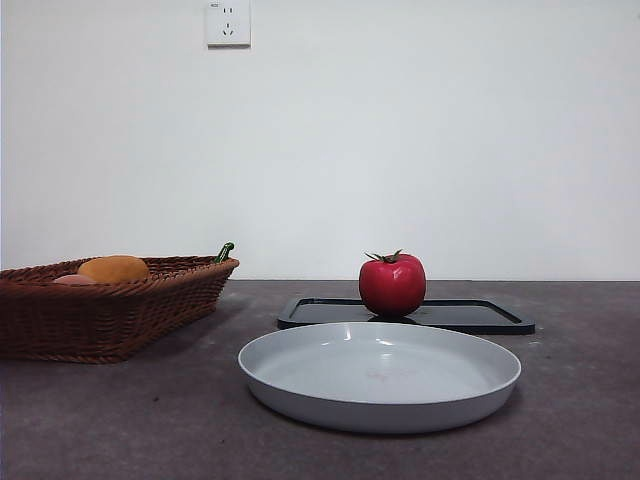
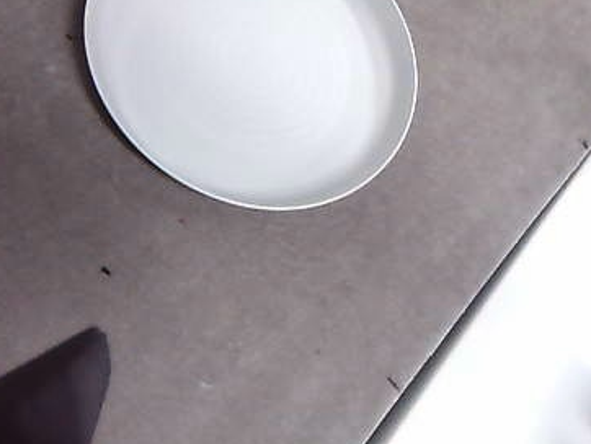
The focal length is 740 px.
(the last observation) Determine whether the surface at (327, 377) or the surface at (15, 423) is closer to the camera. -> the surface at (15, 423)
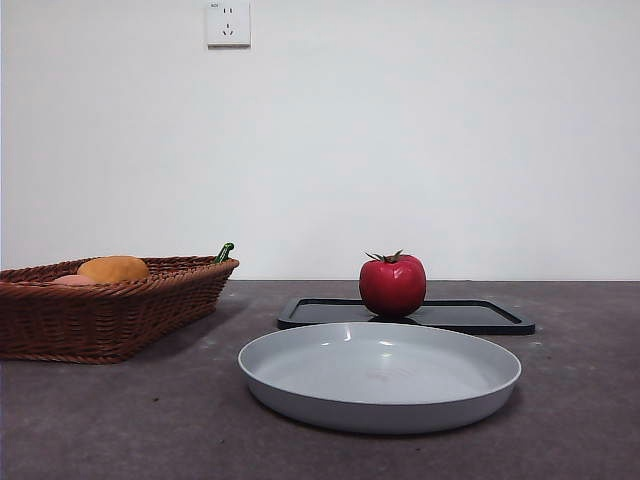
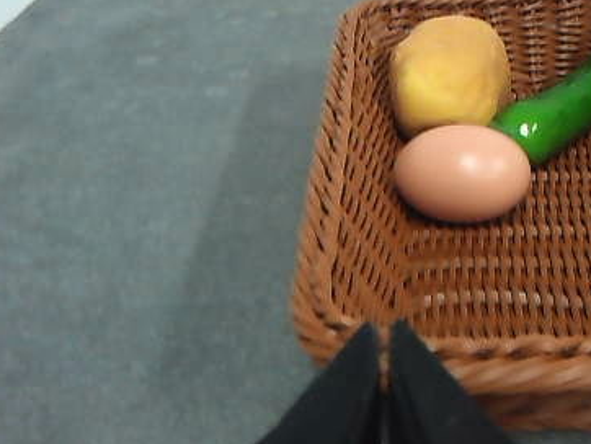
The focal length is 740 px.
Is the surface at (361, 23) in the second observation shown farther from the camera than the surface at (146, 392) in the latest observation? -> yes
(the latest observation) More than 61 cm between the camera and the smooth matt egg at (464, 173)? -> no
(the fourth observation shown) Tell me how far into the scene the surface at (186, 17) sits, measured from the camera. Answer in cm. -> 61.2 cm
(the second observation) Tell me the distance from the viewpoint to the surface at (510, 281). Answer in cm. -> 44.7 cm
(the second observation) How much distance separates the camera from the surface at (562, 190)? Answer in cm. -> 48.0 cm
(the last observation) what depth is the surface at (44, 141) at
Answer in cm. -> 45.3 cm
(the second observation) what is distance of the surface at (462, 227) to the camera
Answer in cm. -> 44.4 cm
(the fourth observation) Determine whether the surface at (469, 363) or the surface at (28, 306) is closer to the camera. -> the surface at (469, 363)
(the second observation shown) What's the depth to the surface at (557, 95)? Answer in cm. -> 49.5 cm
